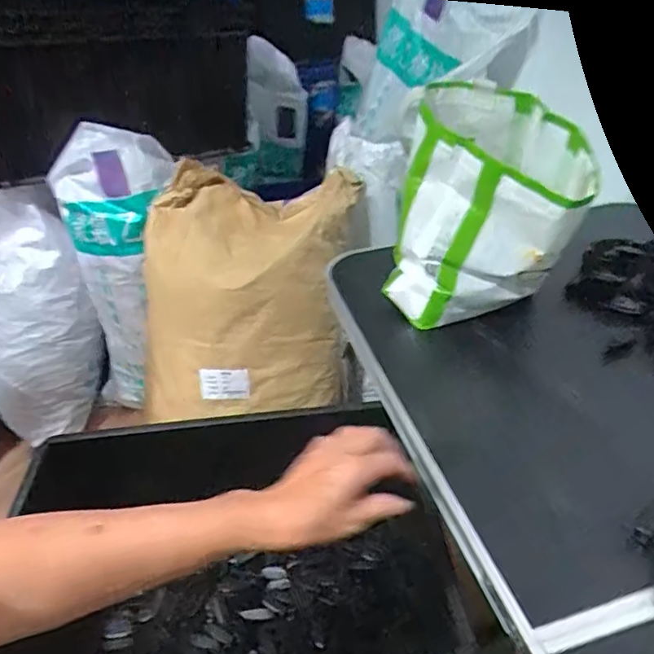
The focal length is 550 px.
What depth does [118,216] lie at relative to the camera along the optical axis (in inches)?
42.31

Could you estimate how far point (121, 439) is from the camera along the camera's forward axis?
0.903 meters

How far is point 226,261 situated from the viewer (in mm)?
1047

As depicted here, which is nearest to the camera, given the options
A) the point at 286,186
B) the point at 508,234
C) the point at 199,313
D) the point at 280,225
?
the point at 508,234

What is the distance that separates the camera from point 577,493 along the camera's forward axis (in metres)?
0.575

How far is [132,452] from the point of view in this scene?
0.916 m

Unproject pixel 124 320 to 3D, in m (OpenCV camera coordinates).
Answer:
(-0.448, -0.014, 1.204)

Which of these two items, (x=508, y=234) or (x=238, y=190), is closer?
(x=508, y=234)

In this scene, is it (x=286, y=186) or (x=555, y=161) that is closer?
(x=555, y=161)

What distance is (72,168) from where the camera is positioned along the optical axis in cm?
105.5

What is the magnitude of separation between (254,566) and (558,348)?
2.090 ft

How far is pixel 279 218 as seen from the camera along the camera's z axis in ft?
3.641

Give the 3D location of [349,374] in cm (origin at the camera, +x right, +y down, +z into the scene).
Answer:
(3.8, 7.8, 90.9)

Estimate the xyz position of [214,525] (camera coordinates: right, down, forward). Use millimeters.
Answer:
(-82, 146, 400)

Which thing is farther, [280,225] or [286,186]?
[286,186]

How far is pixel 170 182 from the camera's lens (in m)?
1.063

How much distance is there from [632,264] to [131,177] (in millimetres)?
937

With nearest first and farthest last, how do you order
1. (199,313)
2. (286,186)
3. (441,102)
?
(441,102) → (199,313) → (286,186)

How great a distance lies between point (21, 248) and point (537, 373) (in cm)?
107.3

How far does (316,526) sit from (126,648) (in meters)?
0.676

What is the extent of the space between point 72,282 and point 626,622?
1.152 m

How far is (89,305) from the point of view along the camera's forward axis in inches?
47.81

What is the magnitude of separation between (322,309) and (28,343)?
68.3 centimetres
